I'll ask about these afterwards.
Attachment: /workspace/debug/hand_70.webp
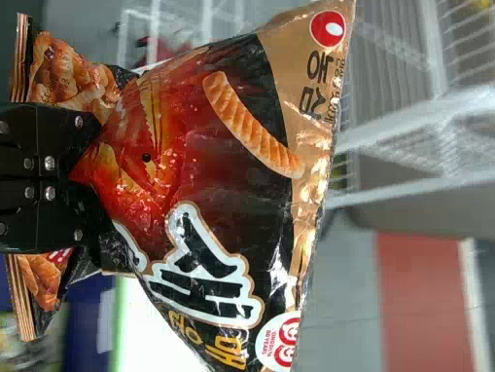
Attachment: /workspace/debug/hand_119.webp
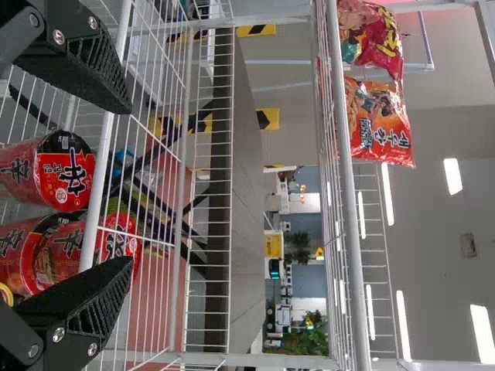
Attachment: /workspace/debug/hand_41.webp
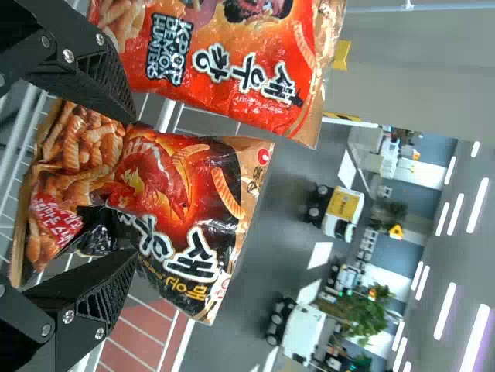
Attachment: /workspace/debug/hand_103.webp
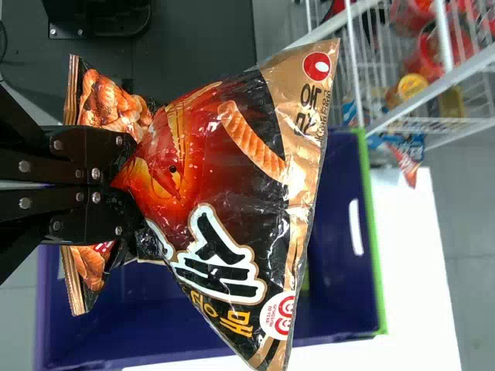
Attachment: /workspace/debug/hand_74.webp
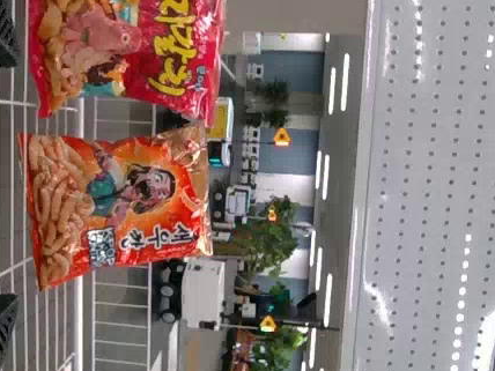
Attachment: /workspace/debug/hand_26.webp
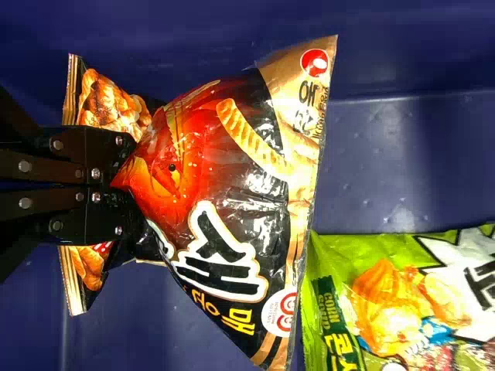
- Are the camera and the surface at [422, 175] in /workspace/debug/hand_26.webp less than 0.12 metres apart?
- nope
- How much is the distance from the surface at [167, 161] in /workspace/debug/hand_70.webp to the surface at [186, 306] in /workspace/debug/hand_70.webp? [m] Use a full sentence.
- The distance of the surface at [167, 161] in /workspace/debug/hand_70.webp from the surface at [186, 306] in /workspace/debug/hand_70.webp is about 0.051 metres.
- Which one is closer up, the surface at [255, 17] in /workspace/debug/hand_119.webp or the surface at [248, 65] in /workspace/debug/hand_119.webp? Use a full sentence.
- Measured from the camera, the closer of the surface at [255, 17] in /workspace/debug/hand_119.webp and the surface at [248, 65] in /workspace/debug/hand_119.webp is the surface at [255, 17] in /workspace/debug/hand_119.webp.
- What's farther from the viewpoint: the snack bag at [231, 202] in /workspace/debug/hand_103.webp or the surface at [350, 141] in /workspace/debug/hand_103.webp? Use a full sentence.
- Comparing how far the snack bag at [231, 202] in /workspace/debug/hand_103.webp and the surface at [350, 141] in /workspace/debug/hand_103.webp are from the camera, the farther is the surface at [350, 141] in /workspace/debug/hand_103.webp.
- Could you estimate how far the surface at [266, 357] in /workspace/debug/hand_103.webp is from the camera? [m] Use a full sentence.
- The camera depth at the surface at [266, 357] in /workspace/debug/hand_103.webp is 0.136 metres.
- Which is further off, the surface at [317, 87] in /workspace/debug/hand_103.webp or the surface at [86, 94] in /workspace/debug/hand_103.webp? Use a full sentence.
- Checking the surface at [317, 87] in /workspace/debug/hand_103.webp against the surface at [86, 94] in /workspace/debug/hand_103.webp, the farther from the camera turns out to be the surface at [86, 94] in /workspace/debug/hand_103.webp.
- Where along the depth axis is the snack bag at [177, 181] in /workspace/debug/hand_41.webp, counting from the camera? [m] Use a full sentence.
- In camera coordinates, the snack bag at [177, 181] in /workspace/debug/hand_41.webp has a depth of 0.232 metres.
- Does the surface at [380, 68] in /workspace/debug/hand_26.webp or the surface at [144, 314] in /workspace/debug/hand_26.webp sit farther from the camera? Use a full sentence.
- Comparing the surface at [380, 68] in /workspace/debug/hand_26.webp with the surface at [144, 314] in /workspace/debug/hand_26.webp, the object at greater depth is the surface at [144, 314] in /workspace/debug/hand_26.webp.
